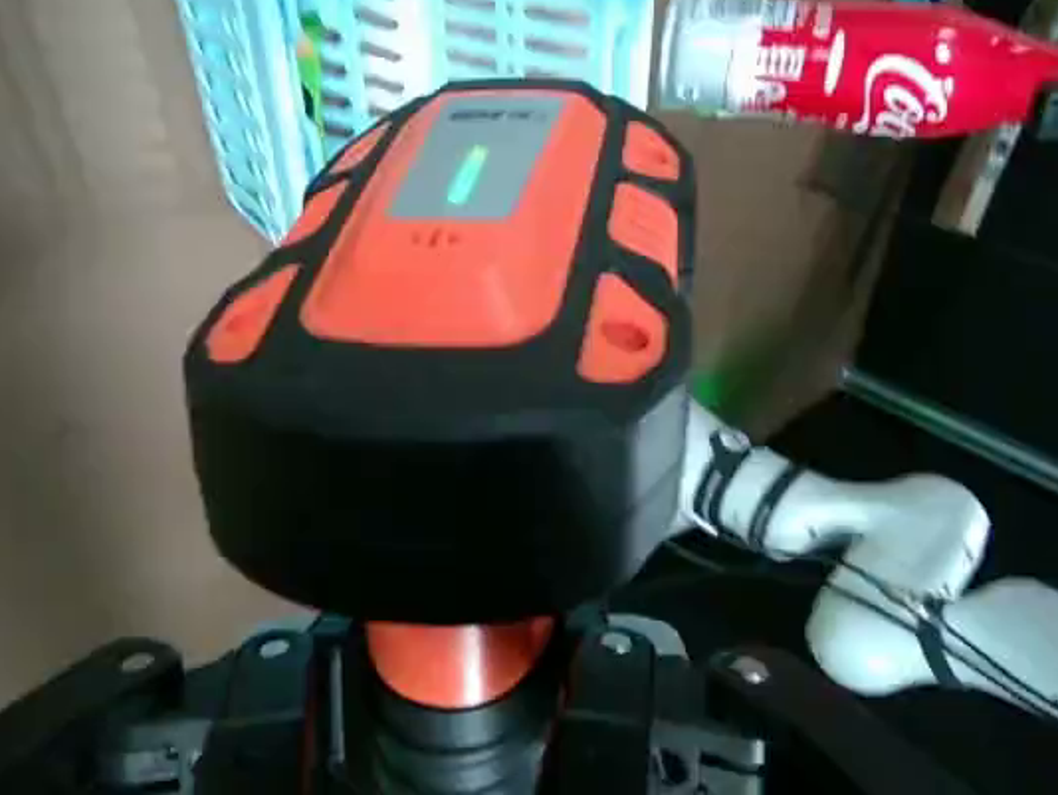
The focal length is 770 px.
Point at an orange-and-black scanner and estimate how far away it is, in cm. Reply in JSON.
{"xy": [436, 393], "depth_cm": 8.0}
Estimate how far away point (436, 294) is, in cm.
9.1
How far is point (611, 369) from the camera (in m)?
0.083
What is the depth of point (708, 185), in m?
0.890
